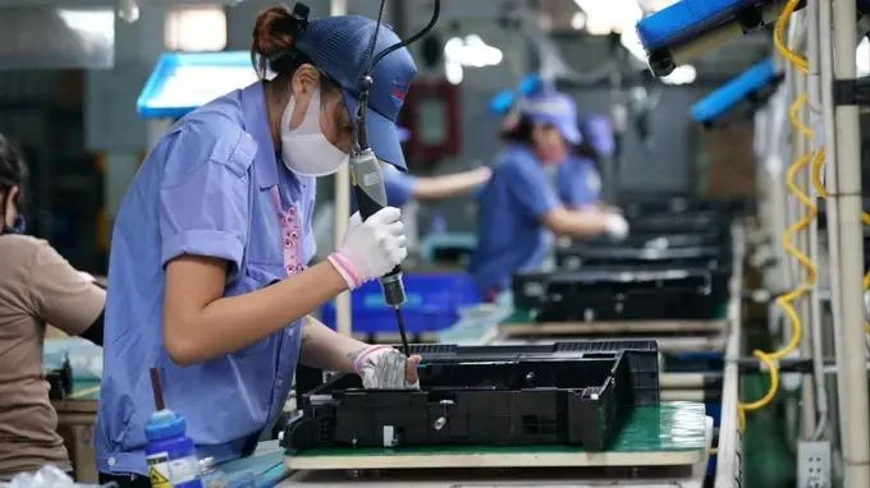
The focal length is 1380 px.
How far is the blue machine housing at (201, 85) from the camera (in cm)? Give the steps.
Edges: (146, 81), (257, 79)
True span ~ 32.4 cm
Span in the image = sqrt((257 - 146)**2 + (81 - 79)**2) = 111 px
Distance from the camera = focal length * true span / span in the image = 1380 * 32.4 / 111 = 402.8 cm
